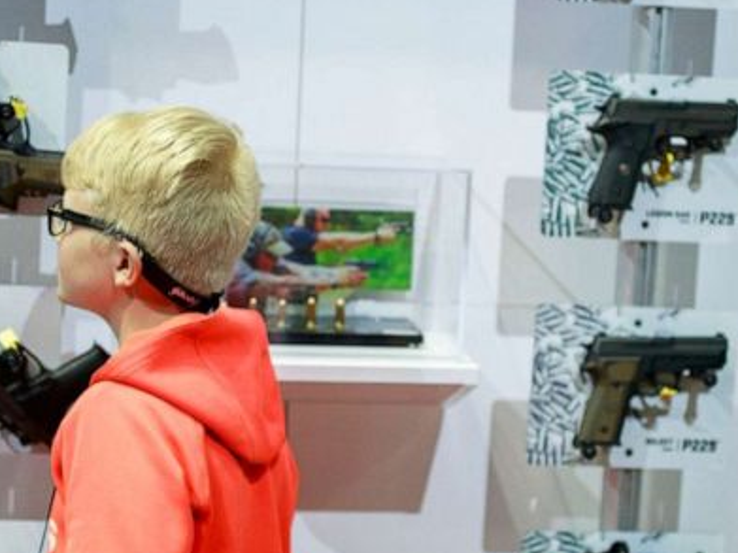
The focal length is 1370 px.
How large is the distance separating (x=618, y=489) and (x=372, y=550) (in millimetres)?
508

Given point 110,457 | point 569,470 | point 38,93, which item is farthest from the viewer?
point 569,470

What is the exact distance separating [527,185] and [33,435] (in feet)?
3.50

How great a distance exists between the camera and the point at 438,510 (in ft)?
9.12

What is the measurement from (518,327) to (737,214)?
1.60 feet

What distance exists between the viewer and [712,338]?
2533 millimetres

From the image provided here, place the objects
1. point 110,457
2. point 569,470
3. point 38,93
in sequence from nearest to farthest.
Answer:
point 110,457 < point 38,93 < point 569,470

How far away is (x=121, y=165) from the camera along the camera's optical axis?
1769 millimetres

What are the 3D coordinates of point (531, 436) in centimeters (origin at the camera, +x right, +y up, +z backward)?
(30, -30, -253)

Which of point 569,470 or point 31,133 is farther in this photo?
point 569,470

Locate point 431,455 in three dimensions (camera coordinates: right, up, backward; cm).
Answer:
(13, -36, -276)

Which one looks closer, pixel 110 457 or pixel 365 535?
pixel 110 457

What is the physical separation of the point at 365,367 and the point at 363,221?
308 millimetres

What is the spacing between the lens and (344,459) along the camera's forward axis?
2.74m

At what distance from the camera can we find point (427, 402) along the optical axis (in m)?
2.73

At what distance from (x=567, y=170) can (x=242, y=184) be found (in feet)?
2.80

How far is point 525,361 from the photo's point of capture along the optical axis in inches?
109

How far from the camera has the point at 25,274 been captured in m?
2.60

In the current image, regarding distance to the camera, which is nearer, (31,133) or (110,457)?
(110,457)

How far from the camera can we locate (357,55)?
265cm

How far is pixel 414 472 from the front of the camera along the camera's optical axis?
9.06 feet

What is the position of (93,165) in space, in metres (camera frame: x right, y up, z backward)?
(-0.37, 0.15, -1.81)

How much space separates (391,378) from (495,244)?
1.44 ft
